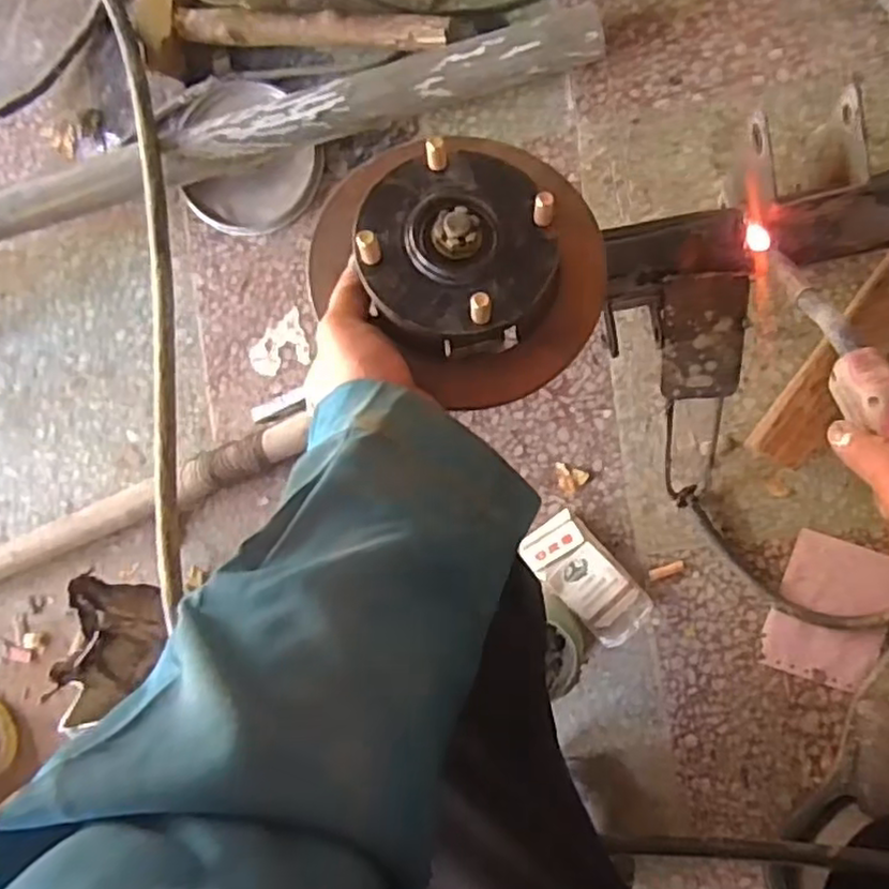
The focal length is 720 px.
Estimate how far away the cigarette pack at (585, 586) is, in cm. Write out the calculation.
Opposite edges: (536, 527), (633, 635)
Real size ≈ 13.3 cm
Apparent size = √((633 - 536)² + (635 - 527)²) = 145 px
Depth = focal length · real size / apparent size = 720 · 13.3 / 145 = 66.0 cm
